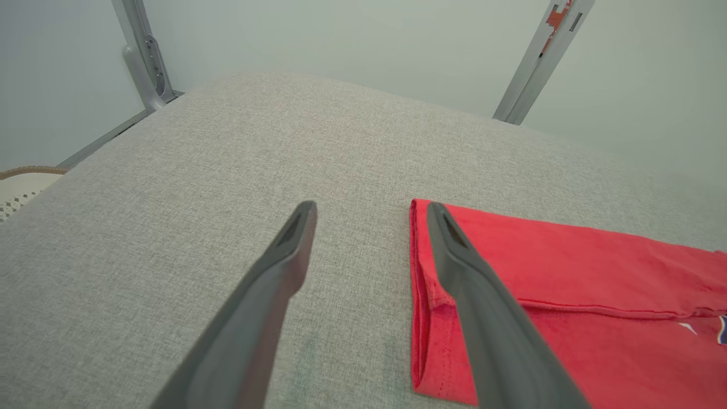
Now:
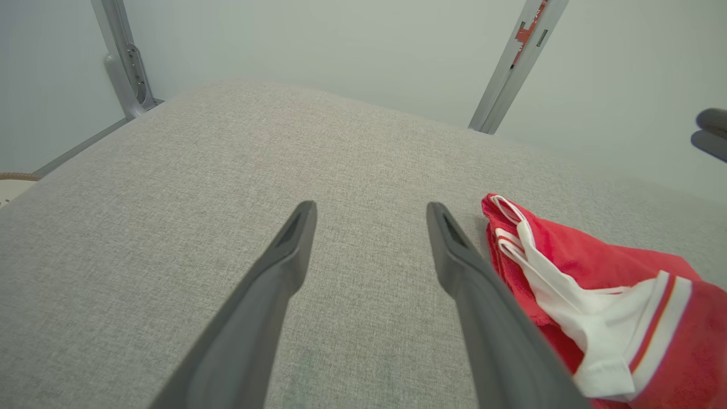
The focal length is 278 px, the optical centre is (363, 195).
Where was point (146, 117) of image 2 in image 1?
[166, 110]
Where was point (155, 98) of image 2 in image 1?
[174, 90]
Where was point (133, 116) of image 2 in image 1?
[153, 108]
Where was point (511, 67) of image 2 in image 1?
[540, 55]
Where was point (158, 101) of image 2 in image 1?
[177, 93]
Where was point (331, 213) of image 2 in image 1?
[361, 213]
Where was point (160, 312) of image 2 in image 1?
[187, 319]
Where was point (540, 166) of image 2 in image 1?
[578, 161]
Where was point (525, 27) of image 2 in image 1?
[557, 10]
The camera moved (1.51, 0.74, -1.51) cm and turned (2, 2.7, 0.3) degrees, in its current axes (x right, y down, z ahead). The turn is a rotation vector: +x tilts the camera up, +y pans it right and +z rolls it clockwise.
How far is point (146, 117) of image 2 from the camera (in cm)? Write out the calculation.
Match in image 1: (166, 110)
Lens distortion: small
With the camera's turn undone = (166, 110) rotated by (-2, -2.7, -0.3) degrees = (147, 119)
Shift in y = 119 − 117 = 2 px, too small to triangulate
Depth by eye ≈ 33.6 cm
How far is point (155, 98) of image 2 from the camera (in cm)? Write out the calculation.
Match in image 1: (174, 90)
Lens distortion: small
With the camera's turn undone = (174, 90) rotated by (-2, -2.7, -0.3) degrees = (156, 99)
Shift in x = 156 − 155 = 1 px, too small to triangulate
Depth by eye ≈ 86.7 cm
